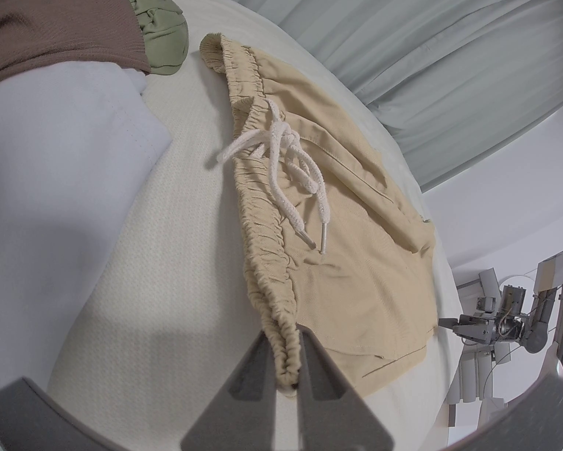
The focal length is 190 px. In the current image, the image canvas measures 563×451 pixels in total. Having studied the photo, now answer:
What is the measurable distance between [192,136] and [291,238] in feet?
0.32

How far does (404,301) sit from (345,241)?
0.12 metres

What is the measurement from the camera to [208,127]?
0.428 feet

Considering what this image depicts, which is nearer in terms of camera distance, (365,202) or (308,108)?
(308,108)

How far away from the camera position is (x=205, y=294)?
0.09 meters

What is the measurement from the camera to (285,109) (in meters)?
0.15

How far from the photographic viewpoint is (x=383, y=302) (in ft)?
0.56

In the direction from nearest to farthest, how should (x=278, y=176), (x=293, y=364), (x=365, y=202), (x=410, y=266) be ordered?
(x=293, y=364) < (x=278, y=176) < (x=365, y=202) < (x=410, y=266)

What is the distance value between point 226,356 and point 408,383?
243 millimetres

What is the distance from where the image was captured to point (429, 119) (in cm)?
110.9

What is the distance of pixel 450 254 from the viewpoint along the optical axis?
1568 mm

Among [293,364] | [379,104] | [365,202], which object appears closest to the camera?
[293,364]

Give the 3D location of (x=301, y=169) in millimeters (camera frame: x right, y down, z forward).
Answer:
(14, -40, 132)

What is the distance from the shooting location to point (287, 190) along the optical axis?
12.9 centimetres

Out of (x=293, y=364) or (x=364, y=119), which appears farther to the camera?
(x=364, y=119)

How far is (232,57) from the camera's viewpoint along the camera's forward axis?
132 mm

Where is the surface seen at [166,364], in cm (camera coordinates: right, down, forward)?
(-4.8, 5.8, 6.0)

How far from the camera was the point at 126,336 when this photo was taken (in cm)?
5.6

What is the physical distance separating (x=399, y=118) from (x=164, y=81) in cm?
154.6

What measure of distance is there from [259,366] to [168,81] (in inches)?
8.06

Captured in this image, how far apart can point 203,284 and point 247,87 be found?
0.488 feet

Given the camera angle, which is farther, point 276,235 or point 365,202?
point 365,202

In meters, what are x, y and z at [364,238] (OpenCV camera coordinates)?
(0.087, 0.013, 0.190)
